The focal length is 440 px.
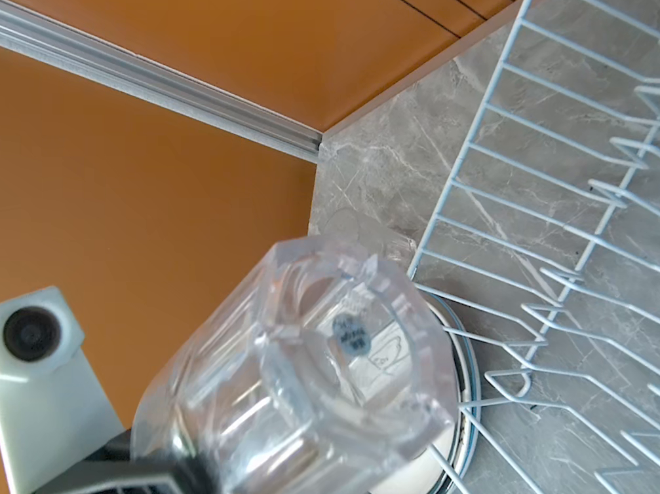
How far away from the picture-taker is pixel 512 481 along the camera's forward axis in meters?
0.35

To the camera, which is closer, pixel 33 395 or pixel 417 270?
pixel 33 395

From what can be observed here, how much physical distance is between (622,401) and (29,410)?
332 millimetres

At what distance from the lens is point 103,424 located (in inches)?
7.30

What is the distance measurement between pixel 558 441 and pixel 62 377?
33.4 centimetres

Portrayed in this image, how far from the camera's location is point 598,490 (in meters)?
0.30

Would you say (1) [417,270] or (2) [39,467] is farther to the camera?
(1) [417,270]

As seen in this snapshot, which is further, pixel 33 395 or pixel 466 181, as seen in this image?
pixel 466 181

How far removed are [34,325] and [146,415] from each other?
2.89 inches

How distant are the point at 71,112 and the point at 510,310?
639mm

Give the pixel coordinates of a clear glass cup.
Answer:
(299, 394)

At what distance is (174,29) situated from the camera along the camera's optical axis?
0.61m

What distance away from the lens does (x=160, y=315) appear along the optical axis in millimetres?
673

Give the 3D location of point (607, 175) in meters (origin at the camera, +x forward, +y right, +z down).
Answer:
(0.354, 0.207, -0.049)

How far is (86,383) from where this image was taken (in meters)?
0.19

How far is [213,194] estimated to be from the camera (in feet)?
2.43

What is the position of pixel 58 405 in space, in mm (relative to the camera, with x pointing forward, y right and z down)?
(174, -115, 63)

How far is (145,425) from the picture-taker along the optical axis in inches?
5.69
